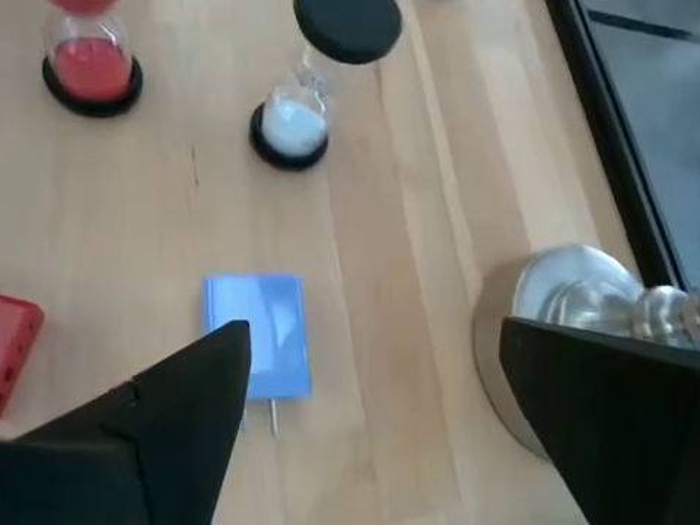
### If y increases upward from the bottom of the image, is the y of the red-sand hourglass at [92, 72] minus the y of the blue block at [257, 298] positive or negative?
Positive.

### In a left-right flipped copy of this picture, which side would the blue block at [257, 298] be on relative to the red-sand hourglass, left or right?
Left.

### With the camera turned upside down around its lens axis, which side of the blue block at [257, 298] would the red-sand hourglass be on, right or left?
Right.

